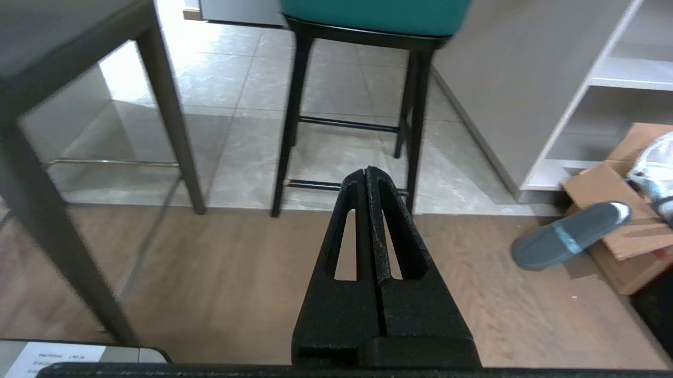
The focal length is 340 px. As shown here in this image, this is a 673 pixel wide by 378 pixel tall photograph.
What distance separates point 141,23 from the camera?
1.857 feet

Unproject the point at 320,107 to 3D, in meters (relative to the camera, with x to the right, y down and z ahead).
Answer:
(-0.076, -0.369, 1.514)

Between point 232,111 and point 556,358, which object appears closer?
point 556,358

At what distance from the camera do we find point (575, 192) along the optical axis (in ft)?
3.196

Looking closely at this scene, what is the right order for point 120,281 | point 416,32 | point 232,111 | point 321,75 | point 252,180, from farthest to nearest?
point 321,75 → point 232,111 → point 252,180 → point 120,281 → point 416,32

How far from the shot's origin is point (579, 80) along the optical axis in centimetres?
82.1

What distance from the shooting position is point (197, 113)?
1.372 meters

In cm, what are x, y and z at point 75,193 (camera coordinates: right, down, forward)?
(-76.7, 1.1, 98.1)

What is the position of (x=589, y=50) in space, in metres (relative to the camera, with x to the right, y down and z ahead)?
(0.597, -0.332, 0.795)

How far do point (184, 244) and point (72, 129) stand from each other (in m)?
0.669

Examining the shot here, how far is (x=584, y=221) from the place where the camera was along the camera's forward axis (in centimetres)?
88.1

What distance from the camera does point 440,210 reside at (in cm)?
108.6

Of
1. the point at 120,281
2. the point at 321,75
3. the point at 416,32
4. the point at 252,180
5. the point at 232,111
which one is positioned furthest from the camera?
the point at 321,75

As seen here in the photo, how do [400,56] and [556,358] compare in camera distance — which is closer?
[556,358]

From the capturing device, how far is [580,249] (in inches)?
34.19

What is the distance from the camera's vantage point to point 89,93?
1234 millimetres

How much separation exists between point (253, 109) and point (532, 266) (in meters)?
1.170

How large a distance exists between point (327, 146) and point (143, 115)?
2.400 ft

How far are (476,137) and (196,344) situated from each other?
1.248 metres

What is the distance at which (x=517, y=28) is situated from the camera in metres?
1.071

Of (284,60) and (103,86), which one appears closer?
(103,86)

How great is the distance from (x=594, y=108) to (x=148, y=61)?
146.5 centimetres

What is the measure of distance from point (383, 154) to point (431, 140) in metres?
0.247
